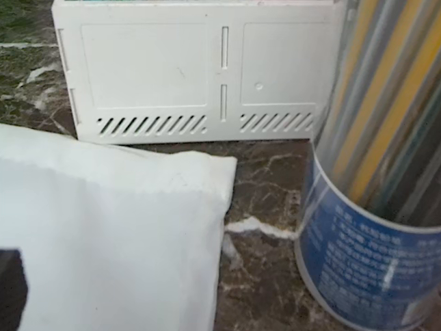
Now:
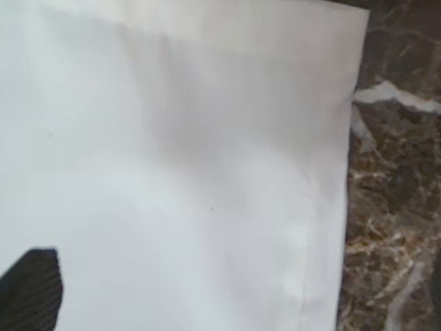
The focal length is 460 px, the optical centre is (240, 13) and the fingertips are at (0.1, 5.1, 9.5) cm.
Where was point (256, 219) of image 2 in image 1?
[137, 322]
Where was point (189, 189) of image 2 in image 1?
[85, 298]
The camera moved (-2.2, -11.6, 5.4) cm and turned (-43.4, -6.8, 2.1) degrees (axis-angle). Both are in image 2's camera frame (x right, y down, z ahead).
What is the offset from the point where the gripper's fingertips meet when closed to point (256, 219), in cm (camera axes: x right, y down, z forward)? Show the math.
In image 1: (137, 322)
Lens distortion: small
Without the rotation = (137, 322) rotated by (43.4, 6.8, -2.1) degrees = (211, -64)
Shift in y = -64 − 219 = -283 px
Pixels from centre = -64 − 13 = -77 px
Depth = (focal length × move down − pixels from centre × move ahead) ÷ shift = (460 × (-11.6) − (-77) × 5.4) ÷ (-283) = (-5336 − (-415.8)) ÷ (-283) = -4920.2 ÷ (-283) = 17.4 cm
Right of the camera ≈ 0.6 cm
Down from the camera ≈ 7.3 cm
From the fingertips = (right, down, depth) − fingertips = (0.6, 7.3, 17.4) − (0.1, 5.1, 9.5) = (0.5, 2.2, 7.9) cm
Between the fingers? no
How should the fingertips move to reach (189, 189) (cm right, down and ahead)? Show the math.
In image 1: (85, 298)
Lens distortion: small
Without the rotation = (85, 298) rotated by (43.4, 6.8, -2.1) degrees = (165, -80)
Shift in y = -80 − 189 = -269 px
Pixels from centre = -80 − 13 = -93 px
Depth = (focal length × move down − pixels from centre × move ahead) ÷ shift = (460 × (-11.6) − (-93) × 5.4) ÷ (-269) = (-5336 − (-502.2)) ÷ (-269) = -4833.8 ÷ (-269) = 18.0 cm
Right of the camera ≈ -2.0 cm
Down from the camera ≈ 6.4 cm
From the fingertips = (right, down, depth) − fingertips = (-2.0, 6.4, 18.0) − (0.1, 5.1, 9.5) = (-2.1, 1.3, 8.5) cm
Between the fingers? no
